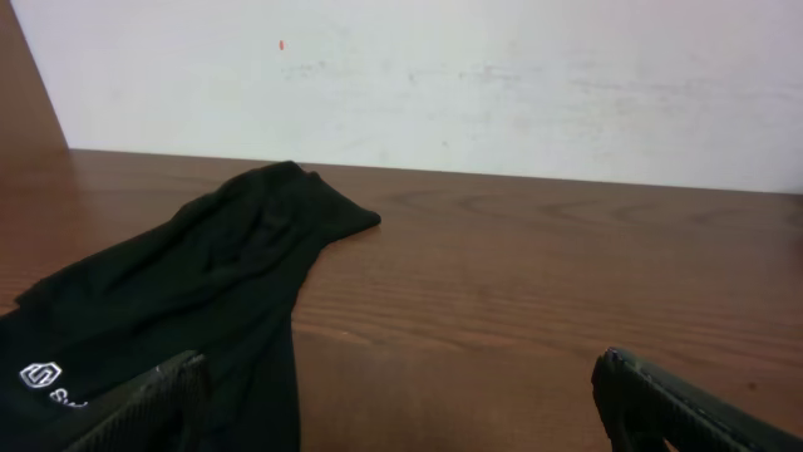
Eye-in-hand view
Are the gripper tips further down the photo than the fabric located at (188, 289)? yes
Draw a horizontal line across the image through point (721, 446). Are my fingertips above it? yes
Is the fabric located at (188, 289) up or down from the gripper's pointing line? down
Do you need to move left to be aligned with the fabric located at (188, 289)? yes
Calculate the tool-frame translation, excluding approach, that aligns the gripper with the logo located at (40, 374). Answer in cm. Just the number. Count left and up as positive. [+21.6, -11.3]
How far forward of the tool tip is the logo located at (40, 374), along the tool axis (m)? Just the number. 0.106
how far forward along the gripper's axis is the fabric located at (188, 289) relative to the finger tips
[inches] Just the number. 7.9
